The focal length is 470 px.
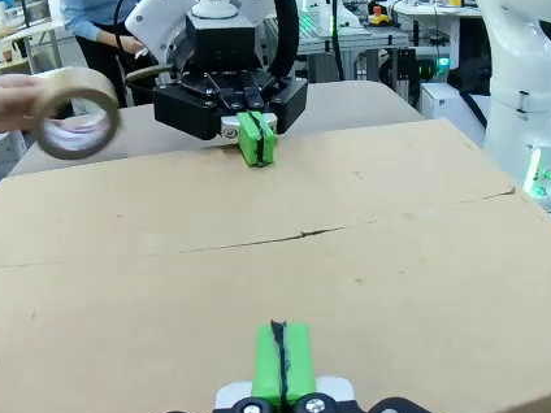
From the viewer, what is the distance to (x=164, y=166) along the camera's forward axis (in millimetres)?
318

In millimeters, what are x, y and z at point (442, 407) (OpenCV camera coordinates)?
(57, 67, 141)

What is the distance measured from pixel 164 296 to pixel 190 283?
14 millimetres

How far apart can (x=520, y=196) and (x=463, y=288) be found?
97 mm

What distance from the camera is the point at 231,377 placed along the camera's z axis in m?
0.15

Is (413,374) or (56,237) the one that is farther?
(56,237)

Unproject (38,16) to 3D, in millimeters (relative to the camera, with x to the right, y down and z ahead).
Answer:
(-2119, -1745, 3647)

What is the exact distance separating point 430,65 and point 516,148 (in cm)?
229.0

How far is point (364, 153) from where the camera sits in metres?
0.31

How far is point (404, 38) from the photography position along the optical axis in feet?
6.81

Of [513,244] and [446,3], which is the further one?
[446,3]

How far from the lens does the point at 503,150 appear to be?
27.05 inches

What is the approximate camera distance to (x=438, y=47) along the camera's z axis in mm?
2976

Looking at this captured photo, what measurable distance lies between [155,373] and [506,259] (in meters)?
0.17

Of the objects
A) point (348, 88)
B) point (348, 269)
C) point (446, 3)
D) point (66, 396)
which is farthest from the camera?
point (446, 3)

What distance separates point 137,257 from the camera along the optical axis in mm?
227

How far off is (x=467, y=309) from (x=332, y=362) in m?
0.06

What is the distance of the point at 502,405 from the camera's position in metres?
0.14

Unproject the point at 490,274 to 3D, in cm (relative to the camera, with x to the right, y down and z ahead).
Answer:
(9.8, 3.0, 19.9)

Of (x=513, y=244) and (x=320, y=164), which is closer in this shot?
(x=513, y=244)

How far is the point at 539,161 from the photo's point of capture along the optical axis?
0.66 meters

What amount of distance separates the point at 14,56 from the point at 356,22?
2.63 meters

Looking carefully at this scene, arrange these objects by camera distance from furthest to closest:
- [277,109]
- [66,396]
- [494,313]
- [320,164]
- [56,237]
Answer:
[277,109]
[320,164]
[56,237]
[494,313]
[66,396]
